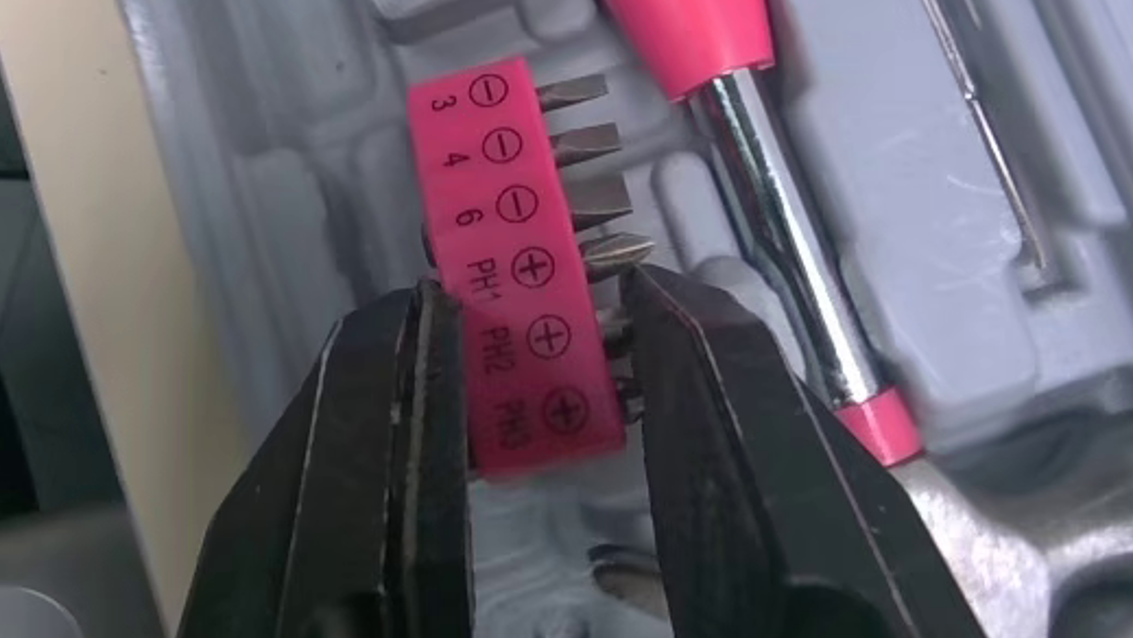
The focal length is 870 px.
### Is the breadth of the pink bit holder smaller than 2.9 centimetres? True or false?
true

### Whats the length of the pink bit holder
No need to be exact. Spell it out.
five centimetres

